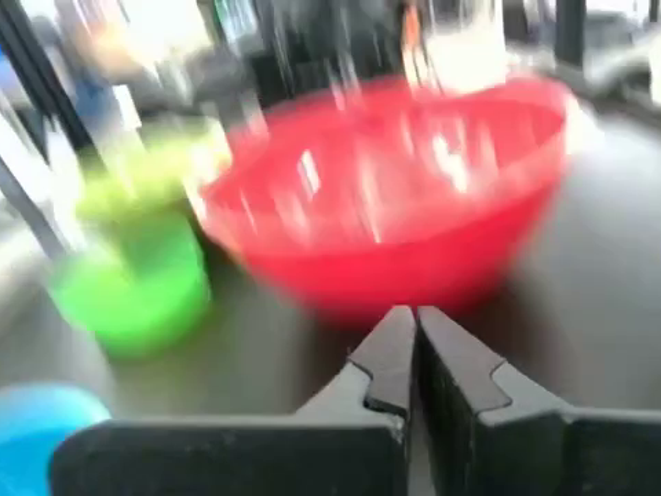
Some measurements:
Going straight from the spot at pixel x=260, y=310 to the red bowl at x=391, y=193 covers 15.1 cm.
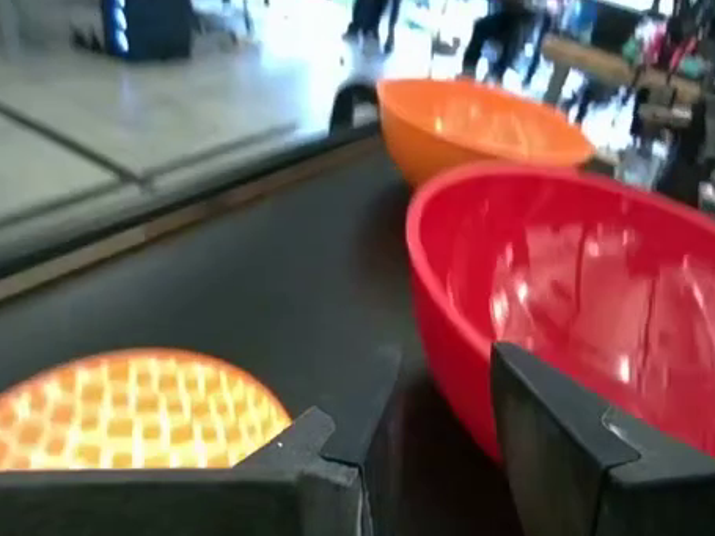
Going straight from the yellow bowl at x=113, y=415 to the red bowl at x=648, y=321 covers 30.5 cm.
